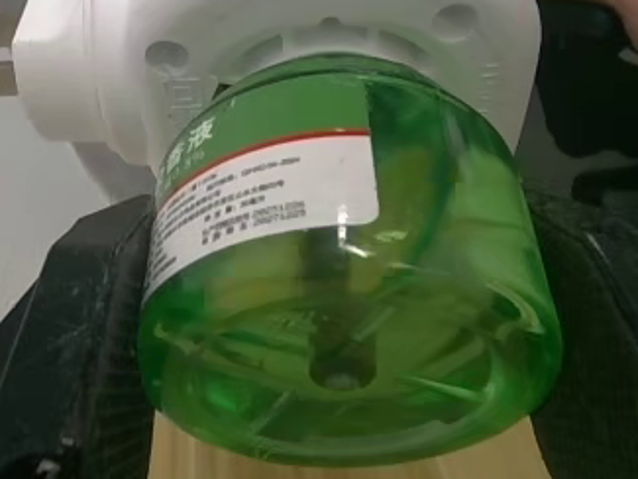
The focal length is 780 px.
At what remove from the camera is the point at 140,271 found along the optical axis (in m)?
0.077

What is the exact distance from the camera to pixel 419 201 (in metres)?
0.069

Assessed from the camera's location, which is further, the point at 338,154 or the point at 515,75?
the point at 515,75

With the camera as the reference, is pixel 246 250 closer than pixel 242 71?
Yes

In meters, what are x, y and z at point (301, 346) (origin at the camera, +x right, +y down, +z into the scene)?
(-0.002, 0.010, 0.073)

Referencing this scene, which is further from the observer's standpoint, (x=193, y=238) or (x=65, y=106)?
(x=65, y=106)

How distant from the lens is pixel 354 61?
0.082 metres

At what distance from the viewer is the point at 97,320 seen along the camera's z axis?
67 mm

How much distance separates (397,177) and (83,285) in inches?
1.19

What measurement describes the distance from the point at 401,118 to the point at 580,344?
27 millimetres

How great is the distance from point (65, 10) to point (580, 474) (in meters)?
0.080

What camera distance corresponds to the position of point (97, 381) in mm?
63

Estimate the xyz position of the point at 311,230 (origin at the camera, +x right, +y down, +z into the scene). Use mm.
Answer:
(-1, -1, 66)

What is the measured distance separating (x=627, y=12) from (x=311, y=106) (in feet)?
2.840

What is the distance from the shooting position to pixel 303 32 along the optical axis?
8.6 cm

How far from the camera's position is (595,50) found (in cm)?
89.7

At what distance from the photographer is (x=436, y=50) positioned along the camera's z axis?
0.295ft

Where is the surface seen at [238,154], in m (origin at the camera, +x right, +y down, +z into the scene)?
(-0.008, -0.008, 0.074)

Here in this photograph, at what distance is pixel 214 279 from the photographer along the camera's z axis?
68mm

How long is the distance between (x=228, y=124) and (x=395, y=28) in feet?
0.077

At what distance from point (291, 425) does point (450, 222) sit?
1.10 inches
